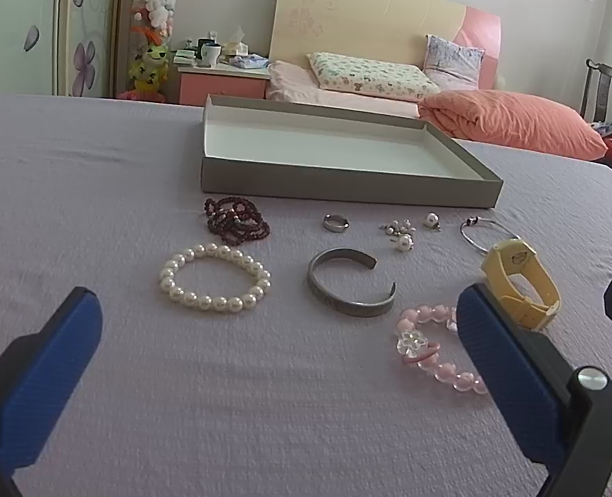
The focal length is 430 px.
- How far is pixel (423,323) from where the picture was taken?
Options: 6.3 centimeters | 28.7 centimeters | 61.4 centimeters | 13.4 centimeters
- 28.7 centimeters
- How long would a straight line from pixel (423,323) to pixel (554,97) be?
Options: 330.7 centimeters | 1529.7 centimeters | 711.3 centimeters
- 330.7 centimeters
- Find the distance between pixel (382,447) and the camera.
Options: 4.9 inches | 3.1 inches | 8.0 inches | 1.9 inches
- 8.0 inches
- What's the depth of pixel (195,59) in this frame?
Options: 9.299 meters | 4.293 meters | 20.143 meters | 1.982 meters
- 1.982 meters
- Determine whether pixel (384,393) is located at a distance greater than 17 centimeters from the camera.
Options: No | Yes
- Yes
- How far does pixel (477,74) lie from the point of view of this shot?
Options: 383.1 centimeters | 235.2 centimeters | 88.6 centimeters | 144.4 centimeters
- 235.2 centimeters
